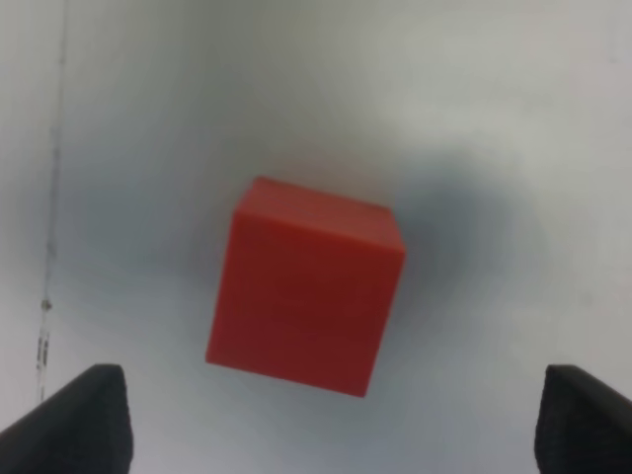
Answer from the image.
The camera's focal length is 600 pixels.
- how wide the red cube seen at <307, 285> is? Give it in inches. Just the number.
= 1.6
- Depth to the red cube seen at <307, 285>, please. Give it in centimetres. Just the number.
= 14.4
